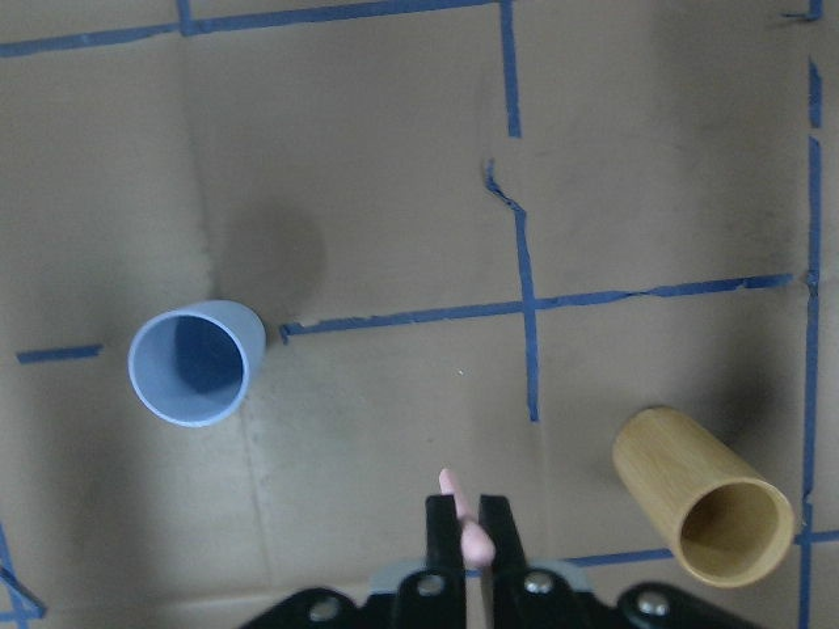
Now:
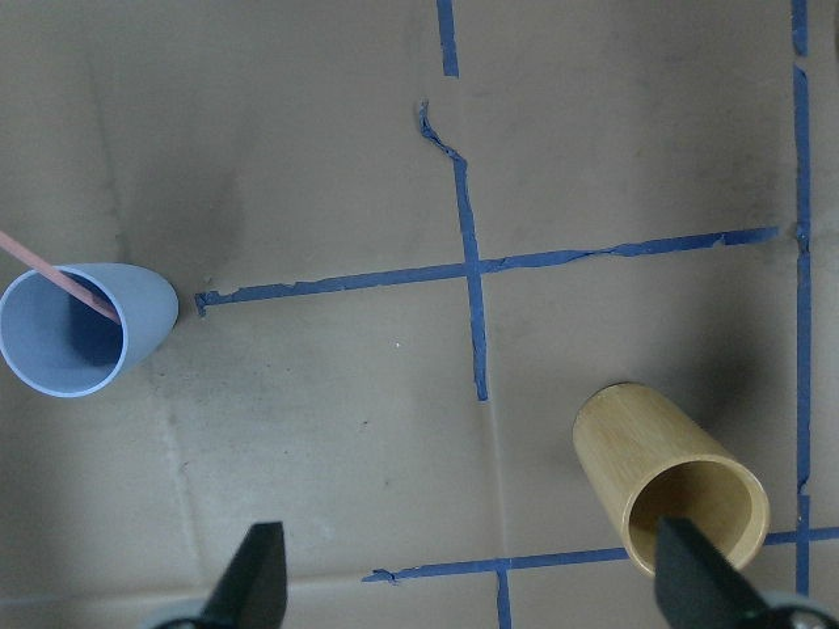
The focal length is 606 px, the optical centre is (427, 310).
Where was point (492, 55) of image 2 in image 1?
[552, 122]
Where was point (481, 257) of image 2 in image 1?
[536, 296]
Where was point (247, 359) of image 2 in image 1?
[324, 384]
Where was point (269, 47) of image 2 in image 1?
[355, 110]
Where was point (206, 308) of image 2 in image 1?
[289, 338]
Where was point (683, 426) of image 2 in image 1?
[718, 448]
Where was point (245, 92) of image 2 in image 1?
[332, 149]
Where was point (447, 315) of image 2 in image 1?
[505, 346]
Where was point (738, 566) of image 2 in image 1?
[767, 569]
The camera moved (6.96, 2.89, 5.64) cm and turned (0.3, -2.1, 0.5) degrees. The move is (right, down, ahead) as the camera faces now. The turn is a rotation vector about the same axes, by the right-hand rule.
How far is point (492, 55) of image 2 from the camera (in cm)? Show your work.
Same point in image 1: (552, 122)
Lens distortion: small
Without the rotation = (552, 122) rotated by (-0.3, 2.1, -0.5) degrees = (573, 123)
Disparity in x = 573 - 492 = 81 px
Pixels from centre = 573 - 427 = 146 px
Depth = (focal length * move right - pixels from centre * move ahead) / disparity = (606 * 6.96 - 146 * 5.64) / 81 = (4217.76 - 823.44) / 81 = 3394.32 / 81 = 41.9 cm
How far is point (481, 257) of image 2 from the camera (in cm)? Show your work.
Same point in image 1: (536, 296)
Lens distortion: small
Without the rotation = (536, 296) rotated by (-0.3, 2.1, -0.5) degrees = (559, 298)
Disparity in x = 559 - 481 = 78 px
Pixels from centre = 559 - 427 = 132 px
Depth = (focal length * move right - pixels from centre * move ahead) / disparity = (606 * 6.96 - 132 * 5.64) / 78 = (4217.76 - 744.48) / 78 = 3473.28 / 78 = 44.5 cm
